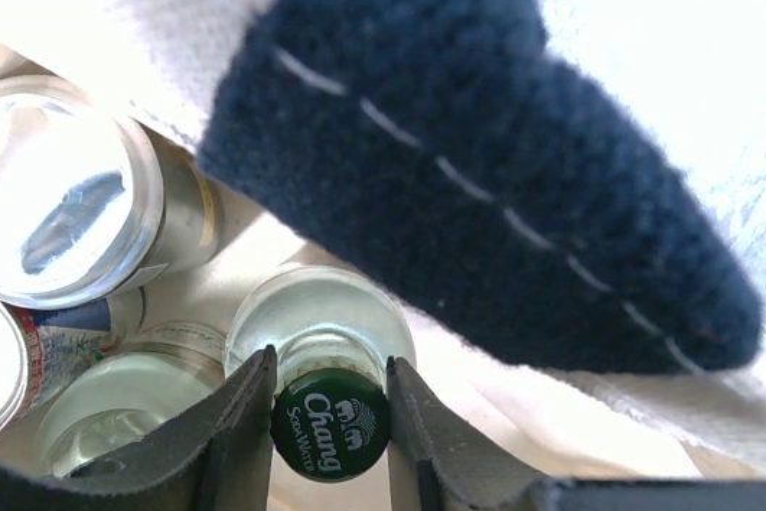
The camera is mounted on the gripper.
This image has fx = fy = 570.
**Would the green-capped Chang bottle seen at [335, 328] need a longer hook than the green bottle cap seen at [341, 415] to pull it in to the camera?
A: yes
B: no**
A: yes

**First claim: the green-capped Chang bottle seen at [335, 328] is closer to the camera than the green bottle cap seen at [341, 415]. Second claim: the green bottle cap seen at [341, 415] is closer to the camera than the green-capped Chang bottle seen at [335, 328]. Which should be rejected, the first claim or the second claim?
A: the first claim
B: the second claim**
A: the first claim

